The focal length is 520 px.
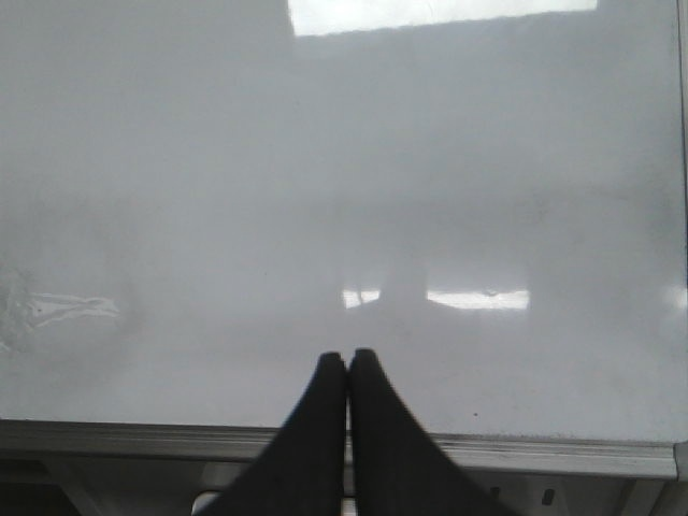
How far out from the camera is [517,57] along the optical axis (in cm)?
29.9

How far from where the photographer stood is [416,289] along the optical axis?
305mm

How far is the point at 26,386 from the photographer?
0.331 metres

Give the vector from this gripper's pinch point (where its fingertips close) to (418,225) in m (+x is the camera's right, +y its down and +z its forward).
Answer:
(0.040, -0.044, 0.188)

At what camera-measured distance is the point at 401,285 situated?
12.05 inches

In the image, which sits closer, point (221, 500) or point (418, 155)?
point (221, 500)

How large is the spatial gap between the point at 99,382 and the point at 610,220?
0.315m

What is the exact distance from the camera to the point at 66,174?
0.330 m

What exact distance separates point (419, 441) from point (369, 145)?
0.248 meters

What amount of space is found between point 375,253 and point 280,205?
6.4cm

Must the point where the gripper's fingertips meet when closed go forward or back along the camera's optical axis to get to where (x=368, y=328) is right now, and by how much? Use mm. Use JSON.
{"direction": "forward", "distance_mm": 190}

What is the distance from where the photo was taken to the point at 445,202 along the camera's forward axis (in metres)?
0.304

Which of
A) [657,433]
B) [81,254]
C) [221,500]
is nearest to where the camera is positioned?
[221,500]

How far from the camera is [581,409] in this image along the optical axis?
295mm

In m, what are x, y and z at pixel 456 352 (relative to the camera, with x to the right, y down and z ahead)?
(0.062, 0.060, 0.302)

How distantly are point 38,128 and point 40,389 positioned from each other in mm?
163

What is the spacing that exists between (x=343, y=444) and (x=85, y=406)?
0.988ft

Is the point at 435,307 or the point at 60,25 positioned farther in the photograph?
the point at 60,25

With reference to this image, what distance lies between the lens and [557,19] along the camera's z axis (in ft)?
0.972

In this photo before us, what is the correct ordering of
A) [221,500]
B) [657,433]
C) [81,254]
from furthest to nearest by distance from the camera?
[81,254] > [657,433] > [221,500]

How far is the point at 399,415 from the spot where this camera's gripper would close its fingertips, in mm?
34

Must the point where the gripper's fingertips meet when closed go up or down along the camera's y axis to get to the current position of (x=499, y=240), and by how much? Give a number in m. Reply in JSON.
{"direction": "up", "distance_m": 0.036}

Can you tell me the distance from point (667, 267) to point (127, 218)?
0.313 meters

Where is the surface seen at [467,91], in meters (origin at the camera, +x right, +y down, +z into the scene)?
(0.068, -0.089, 0.302)

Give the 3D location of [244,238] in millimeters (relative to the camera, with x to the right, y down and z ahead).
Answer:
(-62, -5, 316)

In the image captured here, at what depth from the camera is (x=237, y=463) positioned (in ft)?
1.042

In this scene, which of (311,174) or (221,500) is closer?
(221,500)
